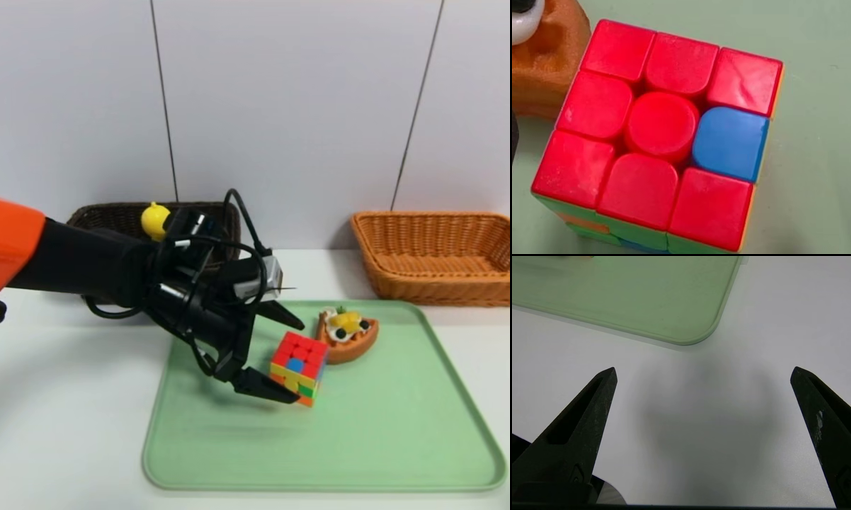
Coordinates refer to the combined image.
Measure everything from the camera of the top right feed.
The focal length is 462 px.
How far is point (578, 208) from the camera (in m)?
0.120
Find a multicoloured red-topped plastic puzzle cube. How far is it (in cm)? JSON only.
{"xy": [660, 143], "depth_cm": 12.2}
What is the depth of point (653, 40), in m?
0.132
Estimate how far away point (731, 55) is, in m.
0.129
